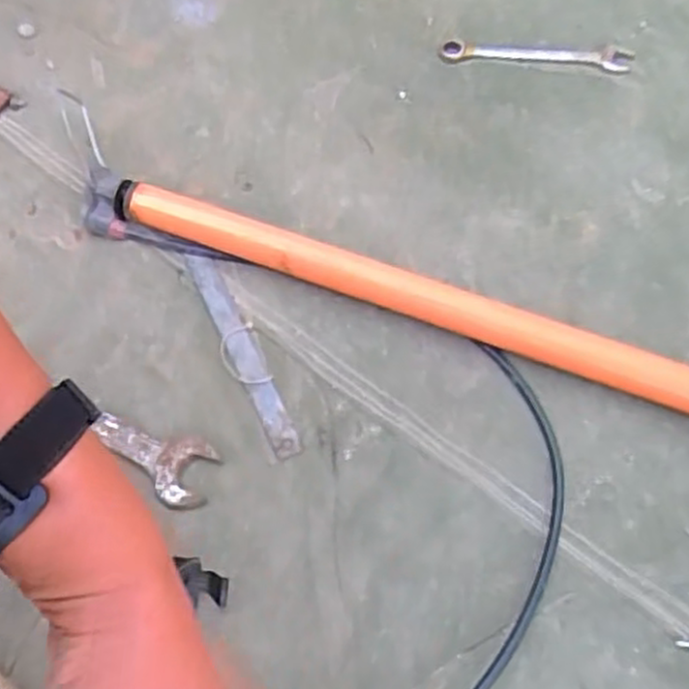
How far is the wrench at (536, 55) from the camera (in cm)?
78.9
